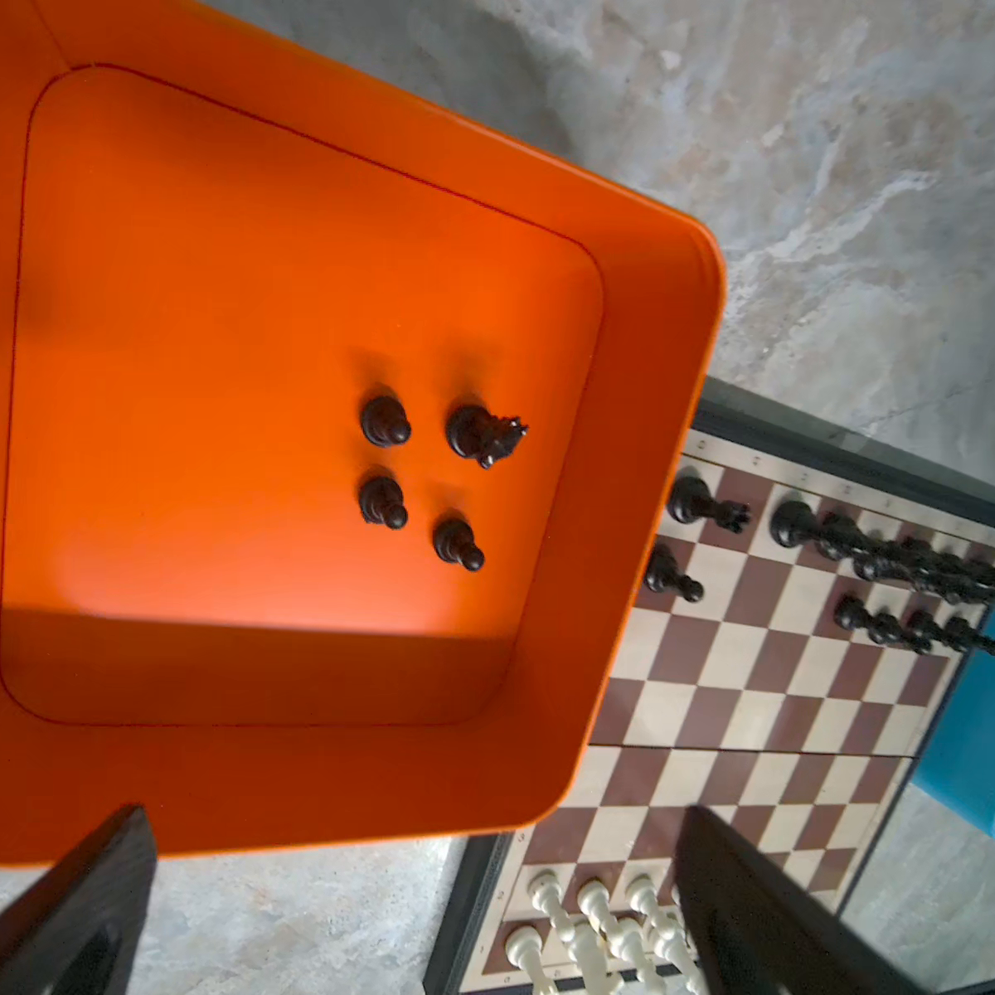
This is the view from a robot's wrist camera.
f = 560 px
Prompt: If the orange tray at (228, 240) were pushed to the left in the image, would it end up nearer the photo's centre?
Response: no

Prompt: As a diptych made by cutting this image in two, which panel omits the part of the orange tray at (228, 240), left or right?
Response: right

